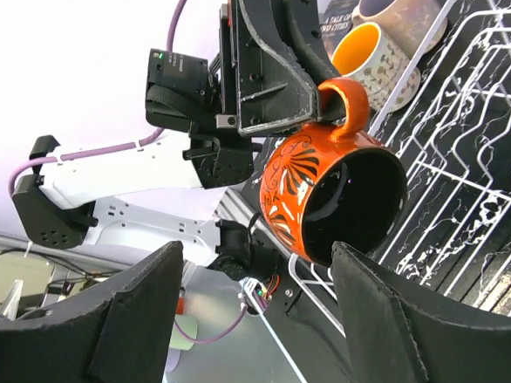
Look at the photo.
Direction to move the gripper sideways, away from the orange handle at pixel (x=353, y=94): left.
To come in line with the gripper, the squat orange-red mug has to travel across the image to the left.
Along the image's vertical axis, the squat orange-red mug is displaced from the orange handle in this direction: down.
